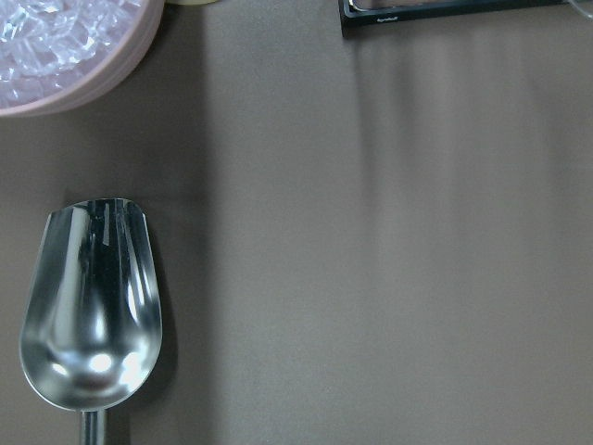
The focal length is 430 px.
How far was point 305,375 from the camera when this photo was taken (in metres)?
0.340

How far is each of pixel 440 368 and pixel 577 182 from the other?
0.185 metres

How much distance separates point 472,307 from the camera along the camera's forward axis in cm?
34.2

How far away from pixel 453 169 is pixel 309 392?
21.1 centimetres

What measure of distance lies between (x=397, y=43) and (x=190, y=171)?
191 mm

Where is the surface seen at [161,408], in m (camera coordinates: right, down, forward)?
(-0.107, 0.148, 0.337)

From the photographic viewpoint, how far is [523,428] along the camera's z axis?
34.6 centimetres

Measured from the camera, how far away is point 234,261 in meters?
0.336

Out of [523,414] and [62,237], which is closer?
[62,237]

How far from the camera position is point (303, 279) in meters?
0.338

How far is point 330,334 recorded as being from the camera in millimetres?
340

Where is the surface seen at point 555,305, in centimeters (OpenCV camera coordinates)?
(20.8, 6.8, 34.4)

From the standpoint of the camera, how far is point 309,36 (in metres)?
0.333

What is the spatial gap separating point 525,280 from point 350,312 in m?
0.143

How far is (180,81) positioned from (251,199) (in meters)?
0.107

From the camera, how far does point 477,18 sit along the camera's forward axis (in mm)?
336

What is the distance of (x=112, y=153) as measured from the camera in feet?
1.088

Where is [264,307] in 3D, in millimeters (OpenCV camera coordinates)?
(-26, 68, 338)

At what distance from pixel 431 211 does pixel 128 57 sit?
0.794 feet

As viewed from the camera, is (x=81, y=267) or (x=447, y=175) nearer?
(x=81, y=267)
